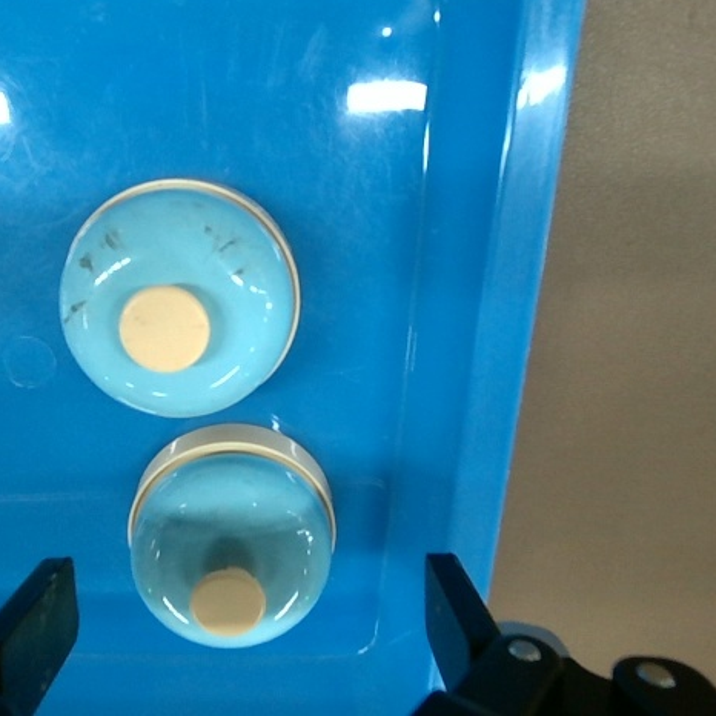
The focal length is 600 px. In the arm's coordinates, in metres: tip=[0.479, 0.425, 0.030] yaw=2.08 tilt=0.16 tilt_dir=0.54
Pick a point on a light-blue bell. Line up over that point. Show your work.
Light-blue bell: at (232, 540)
Going straight down, the gripper lands at: (250, 566)
Gap right in the image ≈ -0.005 m
Gap up in the image ≈ 0.012 m
Image right, in the arm's axes = (cos(yaw), sin(yaw)) = (cos(2.08), sin(2.08)) = (-0.487, 0.873)
Image up, in the arm's axes = (-sin(yaw), cos(yaw)) = (-0.873, -0.487)
Move = gap right · image right + gap up · image up = -0.005 · (-0.487, 0.873) + 0.012 · (-0.873, -0.487) = (-0.008, -0.010) m
Target = tip + move = (0.479, 0.425) + (-0.008, -0.010) = (0.471, 0.415) m
Length of the move = √((-0.008)² + (-0.010)²) = 0.013 m
Lined up before the move (within 0.02 m)? 0.013 < 0.02, so yes
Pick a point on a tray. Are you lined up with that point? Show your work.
Tray: at (532, 209)
Going straight down, the gripper lands at: (250, 566)
Gap right in the image ≈ 0.069 m
Gap up in the image ≈ 0.094 m
Image right, in the arm's axes = (cos(yaw), sin(yaw)) = (cos(2.08), sin(2.08)) = (-0.487, 0.873)
Image up, in the arm's axes = (-sin(yaw), cos(yaw)) = (-0.873, -0.487)
Move = gap right · image right + gap up · image up = 0.069 · (-0.487, 0.873) + 0.094 · (-0.873, -0.487) = (-0.116, 0.014) m
Target = tip + move = (0.479, 0.425) + (-0.116, 0.014) = (0.363, 0.439) m
Length of the move = √((-0.116)² + 0.014²) = 0.117 m
Lined up (within 0.02 m)? 0.117 ≥ 0.02, so no
